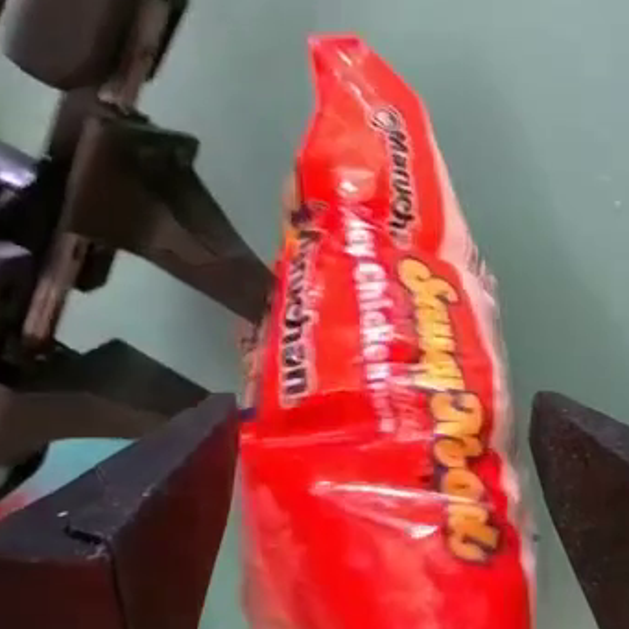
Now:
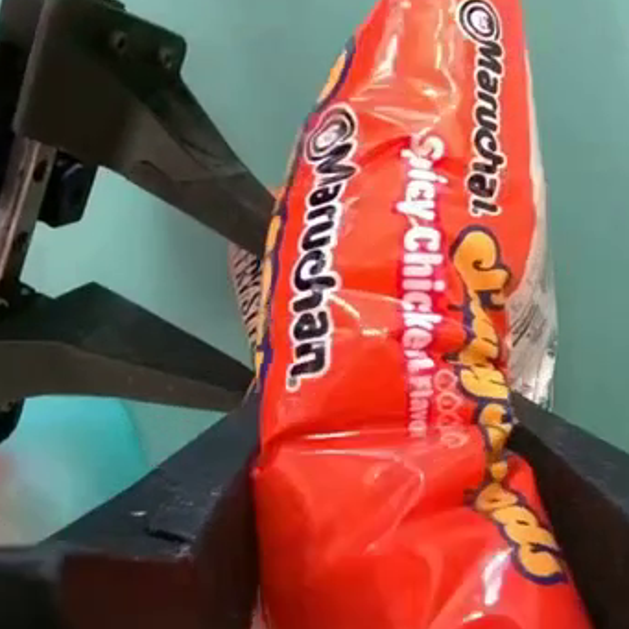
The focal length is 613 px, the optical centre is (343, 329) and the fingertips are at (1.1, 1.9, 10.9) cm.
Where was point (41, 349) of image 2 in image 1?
[73, 399]
